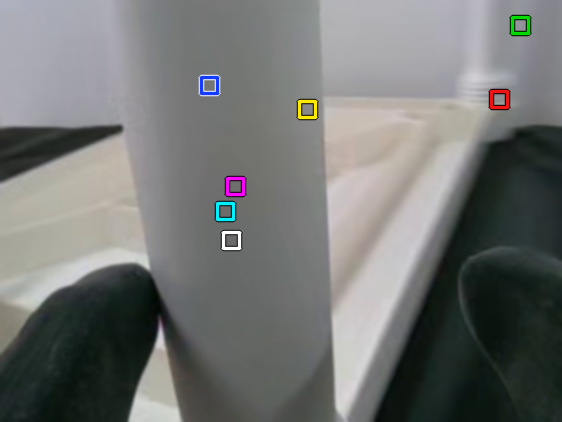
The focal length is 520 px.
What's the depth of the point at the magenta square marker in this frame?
0.077m
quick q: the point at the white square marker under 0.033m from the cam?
No
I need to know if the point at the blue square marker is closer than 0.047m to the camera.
No
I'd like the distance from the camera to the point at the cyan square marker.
0.078m
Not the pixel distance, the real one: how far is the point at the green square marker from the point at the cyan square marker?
0.521m
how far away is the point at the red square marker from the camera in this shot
0.527m
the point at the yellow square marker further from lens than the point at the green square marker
No
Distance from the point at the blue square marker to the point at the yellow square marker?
0.016m
